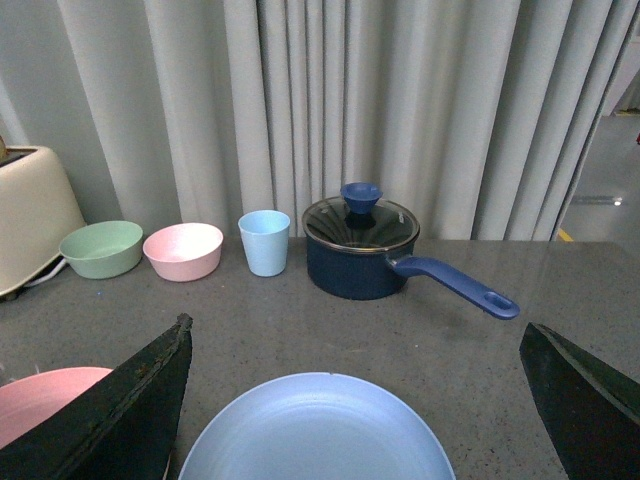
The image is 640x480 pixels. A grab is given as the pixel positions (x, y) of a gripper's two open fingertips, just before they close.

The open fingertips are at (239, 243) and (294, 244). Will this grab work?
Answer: Yes

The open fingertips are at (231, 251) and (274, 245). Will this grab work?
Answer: No

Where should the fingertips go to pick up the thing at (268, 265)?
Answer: [[239, 254], [295, 242]]

